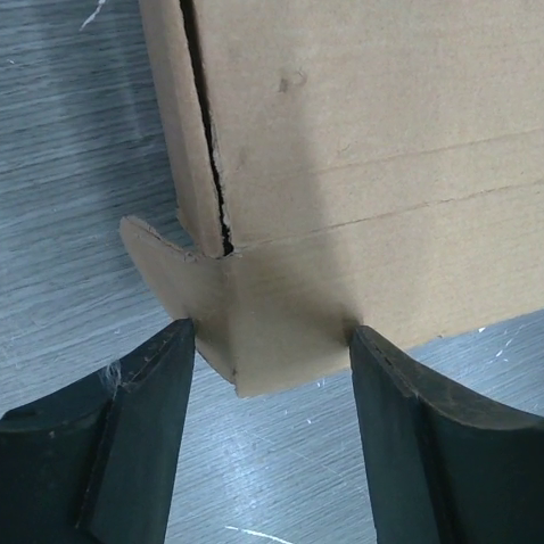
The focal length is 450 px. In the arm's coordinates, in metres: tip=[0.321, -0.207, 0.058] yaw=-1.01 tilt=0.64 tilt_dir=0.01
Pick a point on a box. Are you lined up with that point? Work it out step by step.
Box: at (412, 170)
Spot straight below the gripper: (268, 325)
Offset right in the image ≈ 0.036 m
Offset up in the image ≈ 0.052 m
Image right, in the arm's axes = (cos(yaw), sin(yaw)) = (cos(-1.01), sin(-1.01)) = (0.532, -0.847)
Image up, in the arm's axes = (-sin(yaw), cos(yaw)) = (0.847, 0.532)
Move = offset right · image right + offset up · image up = 0.036 · (0.532, -0.847) + 0.052 · (0.847, 0.532) = (0.063, -0.003) m
New position = tip + move = (0.321, -0.207) + (0.063, -0.003) = (0.384, -0.210) m
Distance to move = √(0.063² + (-0.003)²) = 0.063 m
Lined up (within 0.02 m)? 0.063 ≥ 0.02, so no
